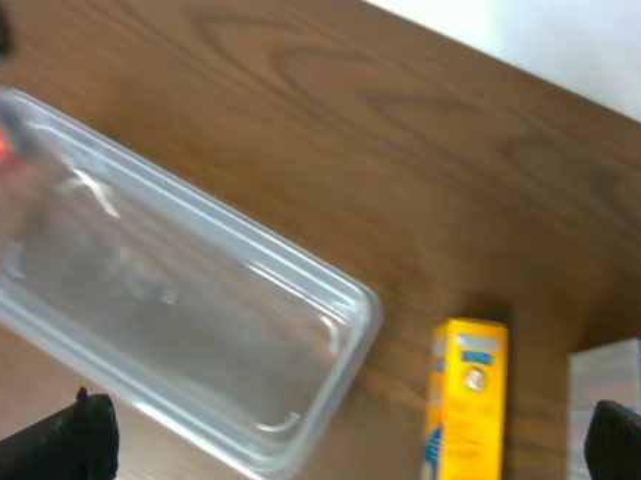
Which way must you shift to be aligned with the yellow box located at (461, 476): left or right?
Pretty sure it's right.
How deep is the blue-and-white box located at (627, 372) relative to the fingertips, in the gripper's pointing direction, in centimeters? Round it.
I'd say 18 cm.
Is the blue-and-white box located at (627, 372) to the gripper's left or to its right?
Right for the blue-and-white box located at (627, 372).
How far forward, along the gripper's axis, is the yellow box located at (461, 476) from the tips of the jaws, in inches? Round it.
About 6 in along the axis.
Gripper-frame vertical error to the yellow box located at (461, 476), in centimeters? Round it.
For the arm to point straight at the yellow box located at (461, 476), its up/down shift in the tool frame is 19 cm down.
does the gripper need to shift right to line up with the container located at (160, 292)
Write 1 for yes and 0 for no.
0
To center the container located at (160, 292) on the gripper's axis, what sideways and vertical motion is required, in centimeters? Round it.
The alignment correction needed for the container located at (160, 292) in the tool frame is 16 cm left and 12 cm down.
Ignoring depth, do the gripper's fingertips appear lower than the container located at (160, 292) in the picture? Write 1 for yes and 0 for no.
1.
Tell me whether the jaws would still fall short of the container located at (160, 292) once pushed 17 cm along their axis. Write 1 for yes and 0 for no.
1
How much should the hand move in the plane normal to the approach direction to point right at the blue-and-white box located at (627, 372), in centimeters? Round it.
It's 18 cm right and 12 cm down in the gripper's frame.
